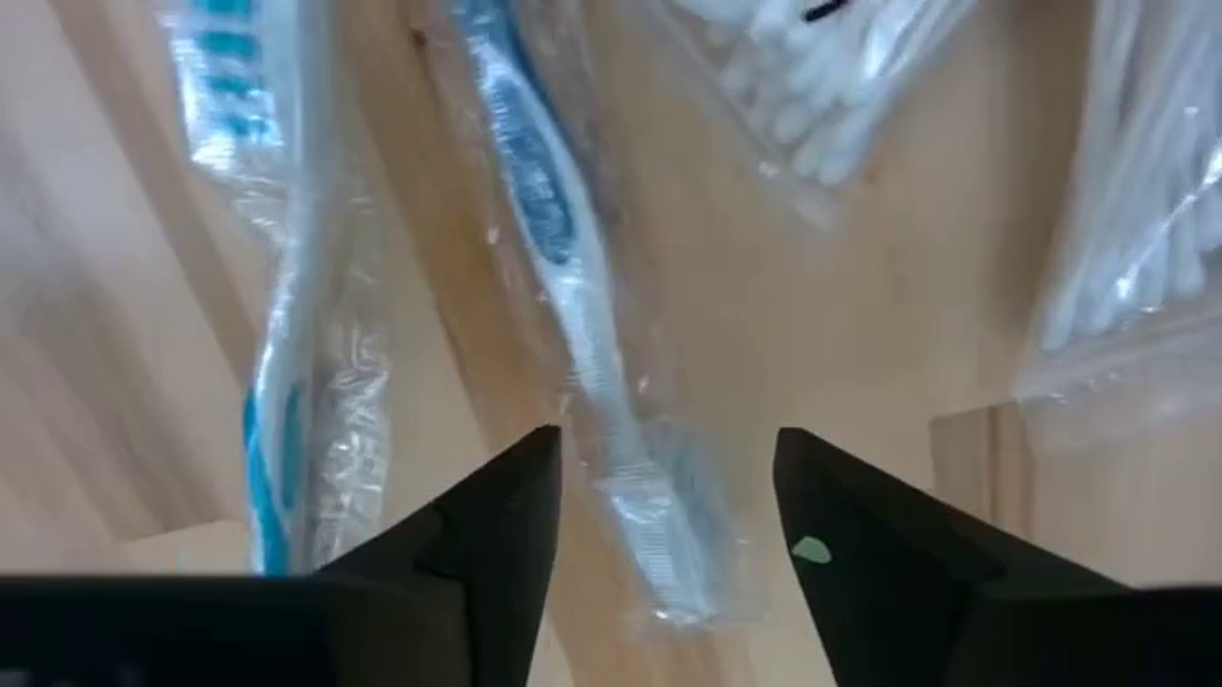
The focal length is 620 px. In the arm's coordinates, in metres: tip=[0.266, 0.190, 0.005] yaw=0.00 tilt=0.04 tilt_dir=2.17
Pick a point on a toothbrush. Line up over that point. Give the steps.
Toothbrush: pixel (669, 512)
Spot straight below the gripper: (666, 410)
Error right in the image ≈ 0.002 m
Error up in the image ≈ -0.024 m
Image right, in the arm's axes = (cos(yaw), sin(yaw)) = (cos(0.00), sin(0.00)) = (1.000, 0.000)
Image up, in the arm's axes = (-sin(yaw), cos(yaw)) = (0.000, 1.000)
Move = error right × image right + error up × image up = 0.002 × (1.000, 0.000) + (-0.024) × (0.000, 1.000) = (0.002, -0.024) m
Target = tip + move = (0.266, 0.190) + (0.002, -0.024) = (0.268, 0.166) m
Distance to move = √(0.002² + (-0.024)²) = 0.024 m
Lined up to begin with (within 0.02 m)? 0.024 ≥ 0.02, so no
